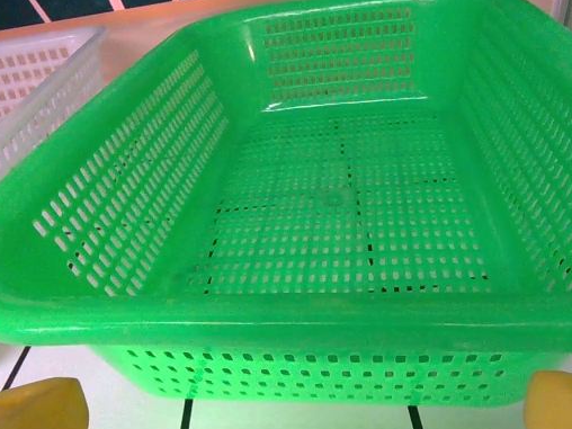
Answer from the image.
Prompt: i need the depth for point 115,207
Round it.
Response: 0.24 m

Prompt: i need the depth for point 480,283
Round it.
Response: 0.23 m

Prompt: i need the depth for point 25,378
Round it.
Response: 0.23 m

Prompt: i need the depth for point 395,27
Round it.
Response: 0.39 m

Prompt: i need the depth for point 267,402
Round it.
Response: 0.20 m

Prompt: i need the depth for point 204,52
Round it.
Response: 0.38 m

